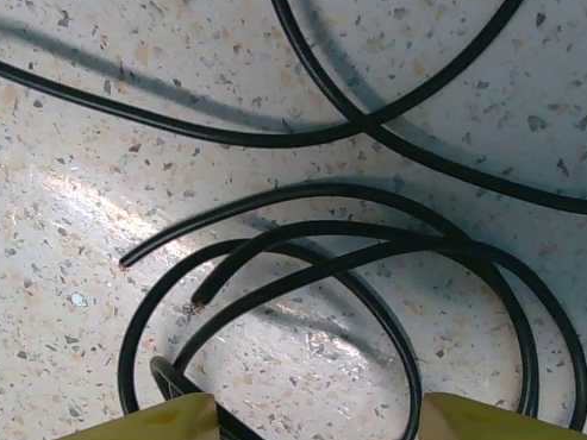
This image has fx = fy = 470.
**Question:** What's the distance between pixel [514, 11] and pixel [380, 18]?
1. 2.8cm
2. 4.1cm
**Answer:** 1

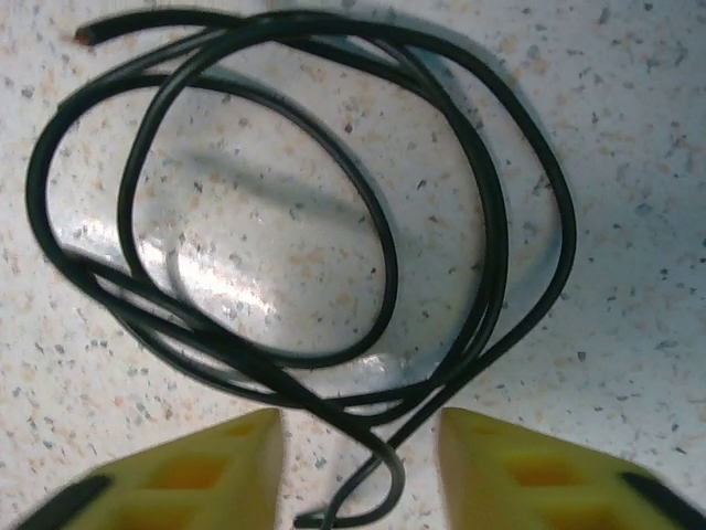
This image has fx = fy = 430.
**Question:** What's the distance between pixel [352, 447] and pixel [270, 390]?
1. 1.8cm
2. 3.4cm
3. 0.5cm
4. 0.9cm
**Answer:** 2

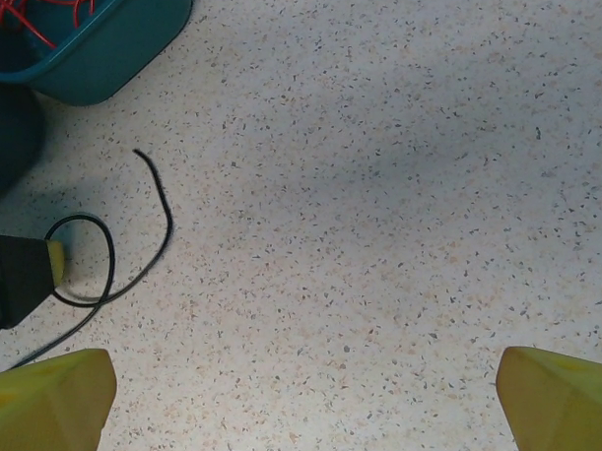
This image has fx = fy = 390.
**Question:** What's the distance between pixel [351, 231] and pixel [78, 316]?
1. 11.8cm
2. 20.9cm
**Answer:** 2

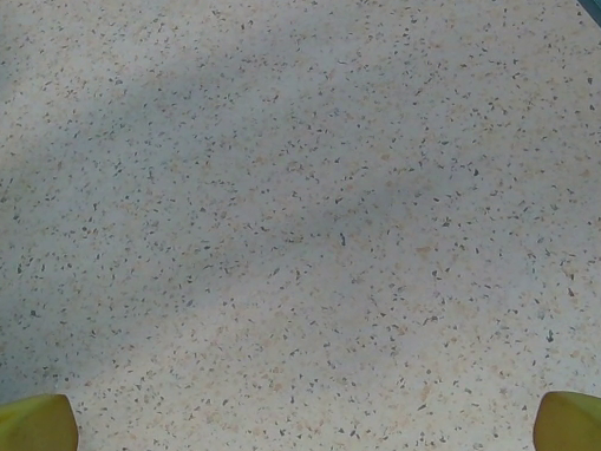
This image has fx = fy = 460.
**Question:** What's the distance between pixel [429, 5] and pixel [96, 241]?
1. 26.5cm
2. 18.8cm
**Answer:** 1

